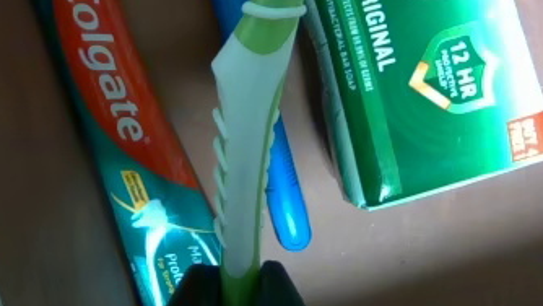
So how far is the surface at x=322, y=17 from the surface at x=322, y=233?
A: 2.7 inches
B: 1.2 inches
A
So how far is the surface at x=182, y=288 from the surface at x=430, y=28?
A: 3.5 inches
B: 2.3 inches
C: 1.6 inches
A
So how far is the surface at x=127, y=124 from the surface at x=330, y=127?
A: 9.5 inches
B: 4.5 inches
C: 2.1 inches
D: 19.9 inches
C
